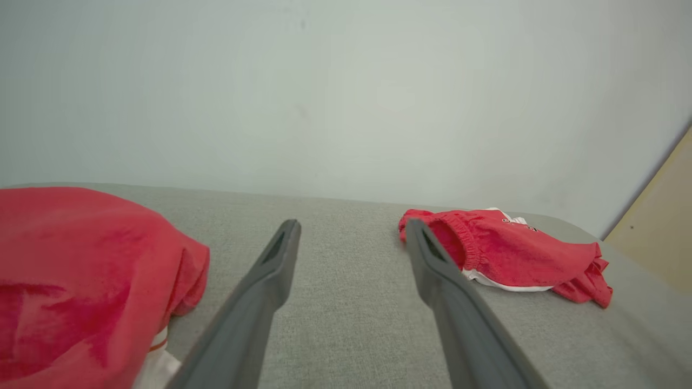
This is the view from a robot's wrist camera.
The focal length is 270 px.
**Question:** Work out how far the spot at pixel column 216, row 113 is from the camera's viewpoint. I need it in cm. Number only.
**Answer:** 50.5

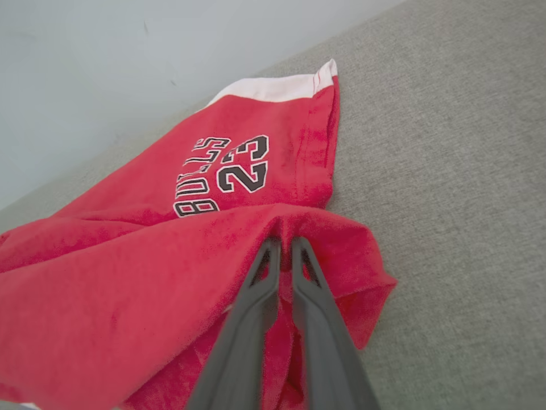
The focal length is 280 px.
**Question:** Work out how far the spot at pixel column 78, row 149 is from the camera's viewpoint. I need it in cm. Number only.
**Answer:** 56.8

